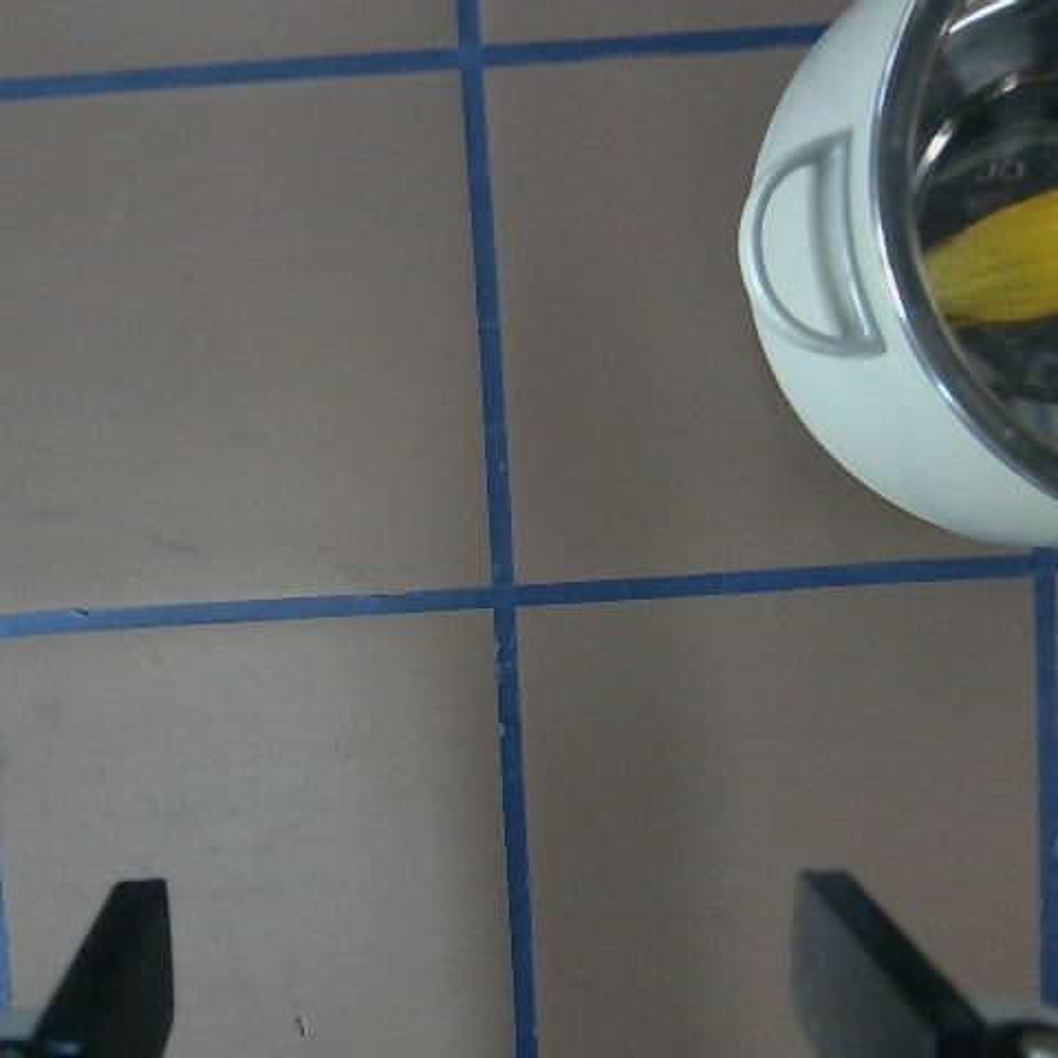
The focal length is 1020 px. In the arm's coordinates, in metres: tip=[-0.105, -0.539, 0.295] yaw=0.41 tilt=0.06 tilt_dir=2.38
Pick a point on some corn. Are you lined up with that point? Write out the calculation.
Corn: at (1017, 265)
Going straight down, the gripper lands at: (438, 628)
Gap right in the image: about 0.204 m
Gap up in the image: about 0.141 m
Image right, in the arm's axes = (cos(yaw), sin(yaw)) = (cos(0.41), sin(0.41)) = (0.917, 0.399)
Image up, in the arm's axes = (-sin(yaw), cos(yaw)) = (-0.399, 0.917)
Move = gap right * image right + gap up * image up = 0.204 * (0.917, 0.399) + 0.141 * (-0.399, 0.917) = (0.131, 0.211) m
New position = tip + move = (-0.105, -0.539) + (0.131, 0.211) = (0.026, -0.328) m
Length of the move = sqrt(0.131^2 + 0.211^2) = 0.248 m
Lined up (within 0.02 m)? 0.248 >= 0.02, so no
